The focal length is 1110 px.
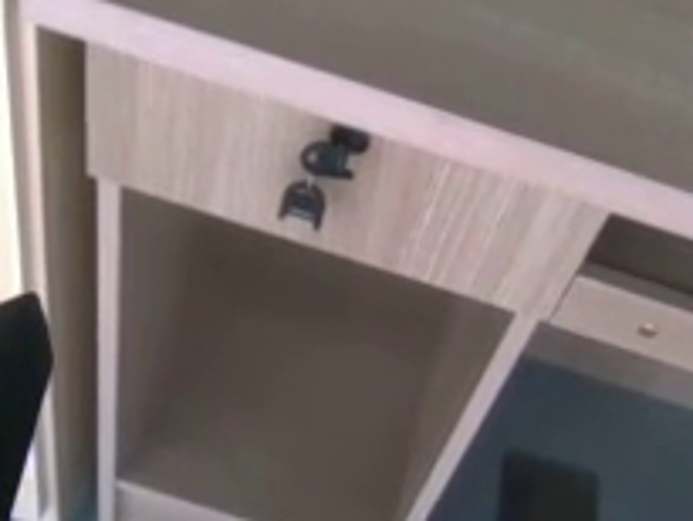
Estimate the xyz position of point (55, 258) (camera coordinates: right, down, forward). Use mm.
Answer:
(-199, 1, 765)

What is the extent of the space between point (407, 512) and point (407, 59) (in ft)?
1.61

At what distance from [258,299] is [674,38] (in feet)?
2.07

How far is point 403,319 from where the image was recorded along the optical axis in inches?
47.58

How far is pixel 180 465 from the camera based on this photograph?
3.439ft

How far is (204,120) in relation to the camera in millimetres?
626

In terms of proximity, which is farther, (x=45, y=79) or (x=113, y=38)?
(x=45, y=79)

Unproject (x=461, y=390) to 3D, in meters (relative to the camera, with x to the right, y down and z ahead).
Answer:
(0.088, 0.103, 0.861)

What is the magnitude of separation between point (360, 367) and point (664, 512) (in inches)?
16.13

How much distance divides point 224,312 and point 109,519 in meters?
0.24

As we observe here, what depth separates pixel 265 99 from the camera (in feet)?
1.98

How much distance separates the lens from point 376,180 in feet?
2.07

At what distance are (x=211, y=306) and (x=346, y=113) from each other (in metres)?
0.61

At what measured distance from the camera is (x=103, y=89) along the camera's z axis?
2.067 feet

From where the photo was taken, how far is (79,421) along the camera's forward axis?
0.96m

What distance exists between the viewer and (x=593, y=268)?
656mm

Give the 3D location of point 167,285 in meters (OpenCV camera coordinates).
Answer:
(-0.155, 0.024, 0.959)

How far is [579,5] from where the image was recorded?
0.65 meters

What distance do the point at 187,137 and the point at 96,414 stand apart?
0.43 m
